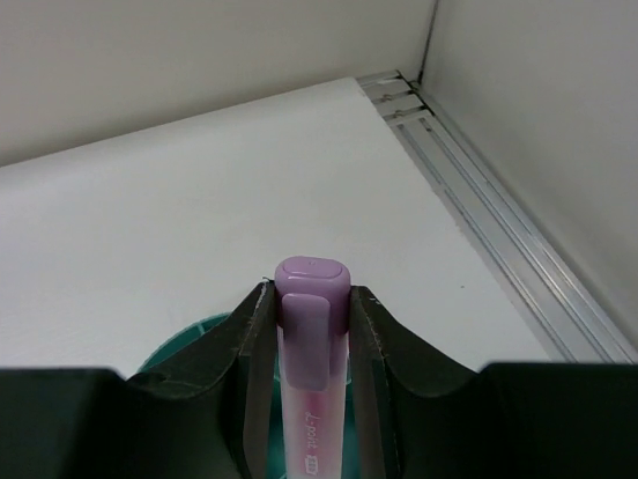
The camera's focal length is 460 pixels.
Estimate, in the real 3D scene, the distance from the spot at <540, 110> to the spot at <573, 258>. Report lengths in millimetres.
=> 152 mm.
Is the spot at <384, 343> nearer than 45 mm to the camera or not? (yes/no)
=> No.
Let me know the depth of the spot at <573, 258>. Report lengths in millimetres.
=> 461 mm.
Would you say the spot at <540, 110> or the spot at <273, 302> is farther from the camera?
=> The spot at <540, 110>.
ok so the spot at <28, 234> and the spot at <329, 389>, which one is further away from the camera in this shot
=> The spot at <28, 234>.
